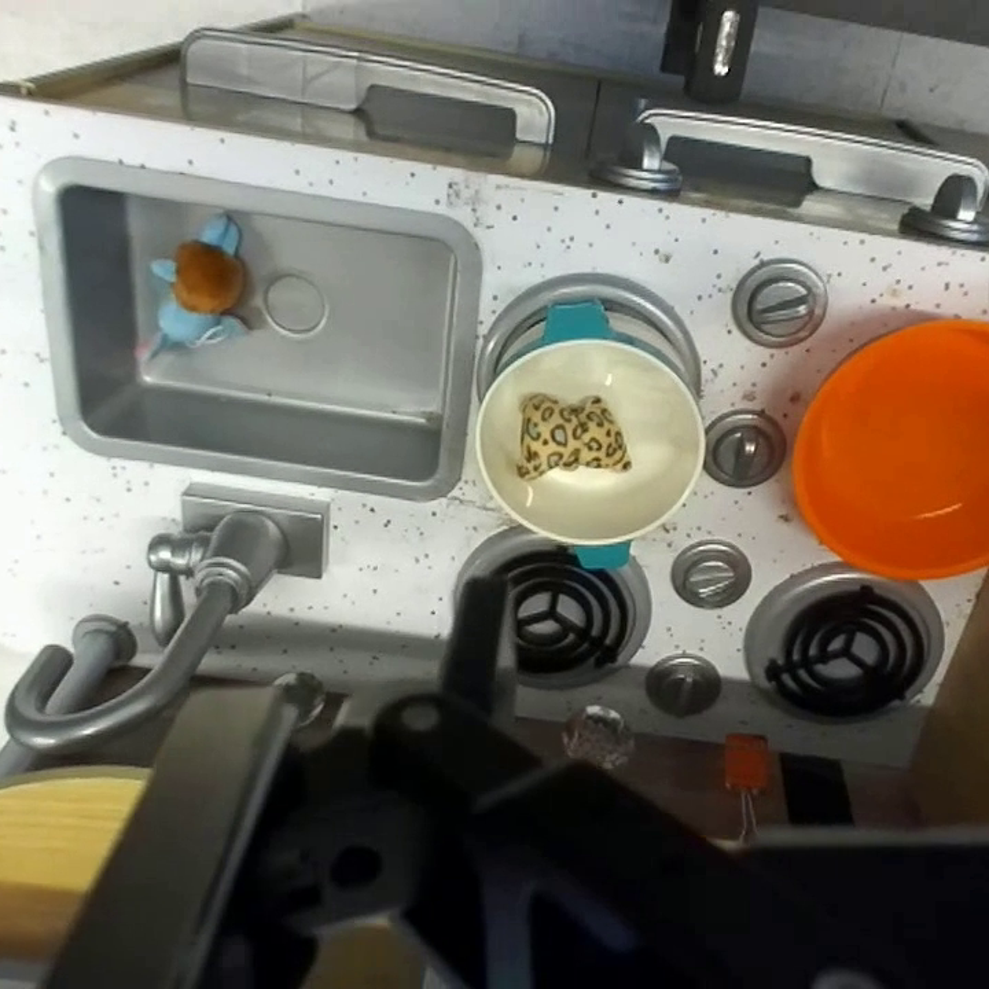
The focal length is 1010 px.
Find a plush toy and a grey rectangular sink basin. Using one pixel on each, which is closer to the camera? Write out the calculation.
Plush toy: pixel (206, 272), depth: about 60.1 cm
Grey rectangular sink basin: pixel (322, 403), depth: about 67.6 cm
Comparison: 60.1 < 67.6
Closer to the camera: plush toy
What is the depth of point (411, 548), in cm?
66.5
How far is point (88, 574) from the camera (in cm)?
66.8
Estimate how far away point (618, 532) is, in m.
0.547
